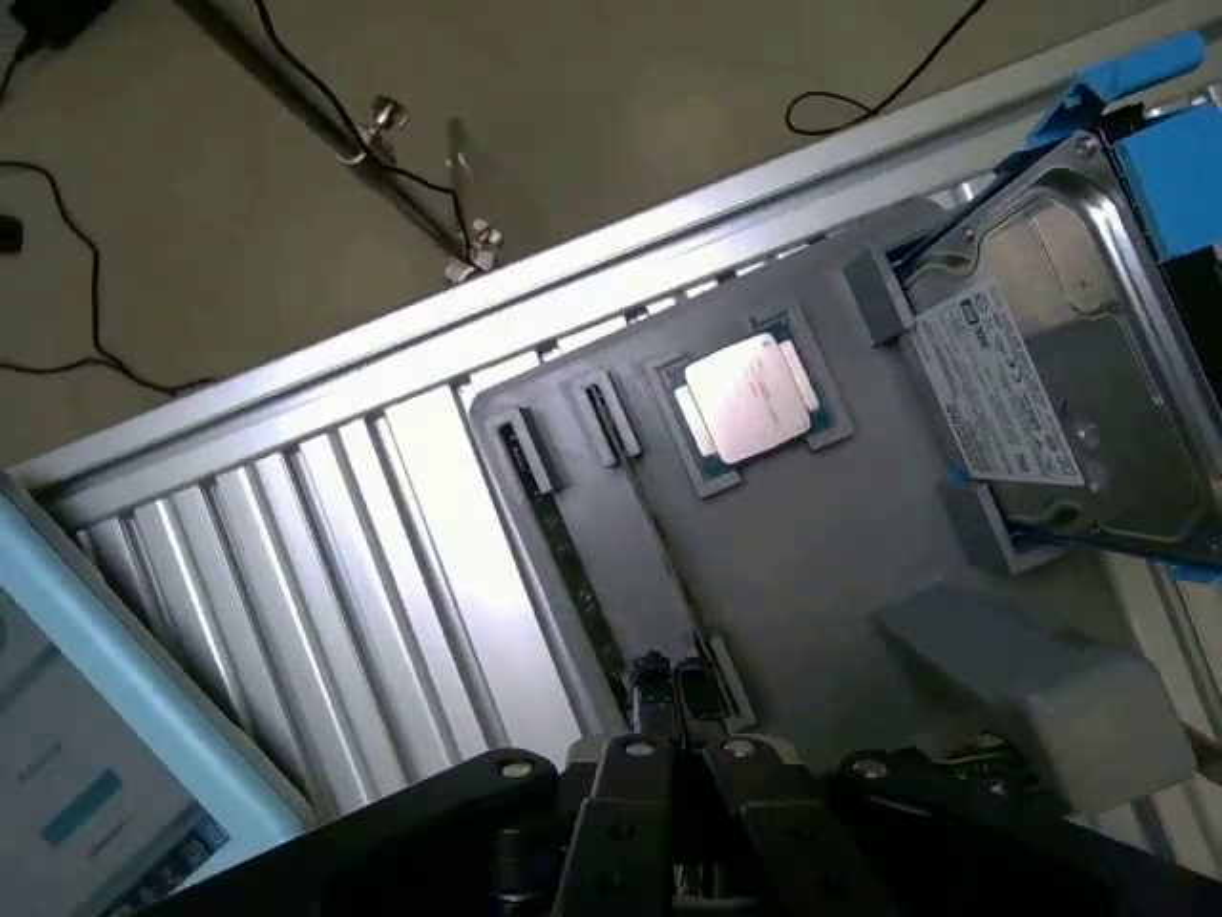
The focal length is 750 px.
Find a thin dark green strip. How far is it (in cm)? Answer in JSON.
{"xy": [575, 577], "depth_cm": 29.1}
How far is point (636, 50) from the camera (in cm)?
115.2
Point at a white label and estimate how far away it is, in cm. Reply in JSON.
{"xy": [997, 390], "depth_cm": 22.5}
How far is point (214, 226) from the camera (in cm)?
118.3
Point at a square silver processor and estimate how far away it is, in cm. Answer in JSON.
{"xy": [749, 398], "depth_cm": 28.6}
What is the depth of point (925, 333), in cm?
25.9
